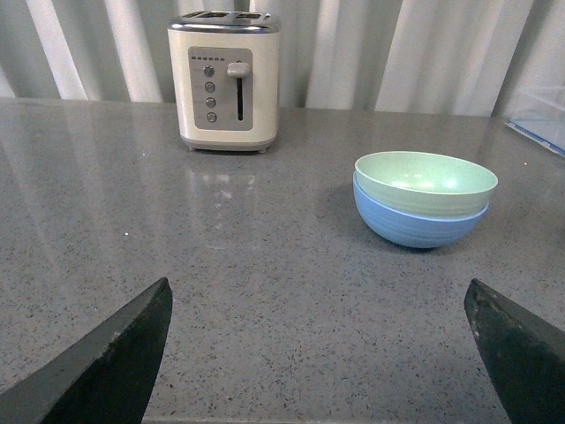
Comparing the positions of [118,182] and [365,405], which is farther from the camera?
[118,182]

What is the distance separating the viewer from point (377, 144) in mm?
617

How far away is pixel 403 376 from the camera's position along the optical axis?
23.9cm

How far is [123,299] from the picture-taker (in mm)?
288

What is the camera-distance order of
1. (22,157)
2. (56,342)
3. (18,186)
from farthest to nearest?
(22,157), (18,186), (56,342)

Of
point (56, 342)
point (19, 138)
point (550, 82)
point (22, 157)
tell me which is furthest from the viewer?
point (550, 82)

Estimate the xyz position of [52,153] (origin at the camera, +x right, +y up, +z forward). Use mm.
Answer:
(-352, 98, 535)

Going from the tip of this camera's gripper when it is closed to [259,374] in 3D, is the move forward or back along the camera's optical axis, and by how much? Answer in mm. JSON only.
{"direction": "forward", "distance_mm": 135}

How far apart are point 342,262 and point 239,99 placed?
0.283m

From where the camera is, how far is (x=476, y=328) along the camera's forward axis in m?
0.095

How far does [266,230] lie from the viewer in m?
0.378

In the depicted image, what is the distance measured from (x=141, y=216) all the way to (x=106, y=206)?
0.052 m

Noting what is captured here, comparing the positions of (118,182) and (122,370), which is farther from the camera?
(118,182)

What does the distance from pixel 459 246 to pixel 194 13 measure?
0.499 m

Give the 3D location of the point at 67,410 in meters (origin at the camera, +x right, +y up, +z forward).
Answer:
(-0.036, -0.033, 0.059)

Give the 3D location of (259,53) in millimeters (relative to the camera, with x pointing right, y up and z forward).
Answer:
(-29, 216, 463)

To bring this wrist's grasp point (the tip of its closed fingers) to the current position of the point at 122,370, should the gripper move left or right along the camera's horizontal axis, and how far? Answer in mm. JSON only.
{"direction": "left", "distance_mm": 43}

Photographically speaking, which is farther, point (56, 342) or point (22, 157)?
point (22, 157)

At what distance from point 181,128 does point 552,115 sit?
2.156 ft

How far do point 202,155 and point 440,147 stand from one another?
41.3 centimetres

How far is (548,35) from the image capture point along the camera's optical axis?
704mm

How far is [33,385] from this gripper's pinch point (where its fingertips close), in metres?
0.067

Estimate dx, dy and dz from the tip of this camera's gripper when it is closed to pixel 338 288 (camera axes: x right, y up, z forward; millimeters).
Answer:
(40, -41, 207)

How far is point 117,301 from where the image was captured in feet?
0.937

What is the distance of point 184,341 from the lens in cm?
25.6

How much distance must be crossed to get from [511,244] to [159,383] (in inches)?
14.47

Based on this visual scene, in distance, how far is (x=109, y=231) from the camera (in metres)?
0.367
